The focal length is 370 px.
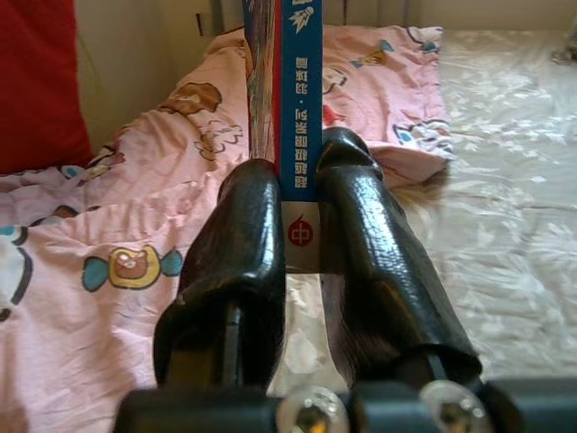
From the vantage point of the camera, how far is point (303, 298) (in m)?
0.48

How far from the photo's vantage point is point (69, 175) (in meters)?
0.75

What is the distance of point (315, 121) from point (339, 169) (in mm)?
13

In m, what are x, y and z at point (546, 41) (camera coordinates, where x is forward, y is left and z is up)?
(1.054, -0.776, 0.504)

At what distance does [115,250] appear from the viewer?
0.48m

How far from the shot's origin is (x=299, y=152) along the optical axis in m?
0.08

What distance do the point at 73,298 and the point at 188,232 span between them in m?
0.16

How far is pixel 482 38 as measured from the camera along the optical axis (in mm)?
1110

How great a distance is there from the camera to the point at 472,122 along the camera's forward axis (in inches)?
30.69

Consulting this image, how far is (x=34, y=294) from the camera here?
434mm

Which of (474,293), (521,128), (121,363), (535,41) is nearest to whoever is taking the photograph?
(121,363)

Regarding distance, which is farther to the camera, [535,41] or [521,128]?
[535,41]

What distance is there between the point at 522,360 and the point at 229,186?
0.47 metres

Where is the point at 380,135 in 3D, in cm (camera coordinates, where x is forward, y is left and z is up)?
(72.3, -19.4, 15.5)

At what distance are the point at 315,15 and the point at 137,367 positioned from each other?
16.40 inches

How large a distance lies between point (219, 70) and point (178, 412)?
3.397 ft

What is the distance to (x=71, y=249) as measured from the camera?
0.49 meters

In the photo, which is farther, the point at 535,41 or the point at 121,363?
the point at 535,41

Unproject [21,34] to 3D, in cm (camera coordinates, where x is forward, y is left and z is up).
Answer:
(54.4, 39.5, 26.8)

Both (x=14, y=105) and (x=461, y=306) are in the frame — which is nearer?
(x=461, y=306)

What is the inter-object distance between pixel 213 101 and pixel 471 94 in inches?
24.68

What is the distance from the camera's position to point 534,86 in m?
0.88

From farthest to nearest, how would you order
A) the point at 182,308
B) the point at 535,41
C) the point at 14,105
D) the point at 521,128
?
the point at 535,41 > the point at 521,128 > the point at 14,105 > the point at 182,308
